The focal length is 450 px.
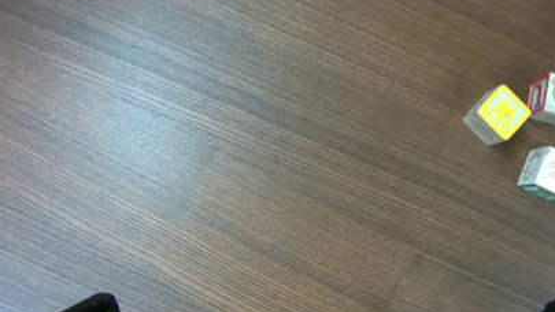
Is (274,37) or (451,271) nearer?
(451,271)

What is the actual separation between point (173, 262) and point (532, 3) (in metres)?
0.341

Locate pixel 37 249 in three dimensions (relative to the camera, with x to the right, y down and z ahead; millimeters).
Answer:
(-164, 65, 333)

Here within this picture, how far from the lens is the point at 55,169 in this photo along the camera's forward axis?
0.339 meters

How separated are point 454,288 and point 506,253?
0.048 metres

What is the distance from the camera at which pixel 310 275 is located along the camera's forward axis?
1.047 ft

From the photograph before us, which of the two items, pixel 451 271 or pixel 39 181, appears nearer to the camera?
pixel 451 271

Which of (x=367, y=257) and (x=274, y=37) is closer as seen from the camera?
(x=367, y=257)

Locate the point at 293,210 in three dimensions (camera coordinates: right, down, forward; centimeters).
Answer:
(1.3, 3.9, 32.5)

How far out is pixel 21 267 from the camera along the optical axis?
0.332m

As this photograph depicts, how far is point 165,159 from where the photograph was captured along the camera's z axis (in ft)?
1.101

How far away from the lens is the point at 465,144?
323 millimetres

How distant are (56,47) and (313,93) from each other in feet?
0.625

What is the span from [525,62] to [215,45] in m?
0.241

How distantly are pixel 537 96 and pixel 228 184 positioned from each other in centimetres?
23.7

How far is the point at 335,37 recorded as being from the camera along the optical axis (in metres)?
0.340

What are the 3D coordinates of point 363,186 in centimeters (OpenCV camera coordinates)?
(6.4, 2.3, 32.4)

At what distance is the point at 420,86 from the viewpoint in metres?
0.331

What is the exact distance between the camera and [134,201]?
0.333 metres

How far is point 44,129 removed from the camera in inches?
13.51

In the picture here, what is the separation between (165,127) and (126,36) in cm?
7.6
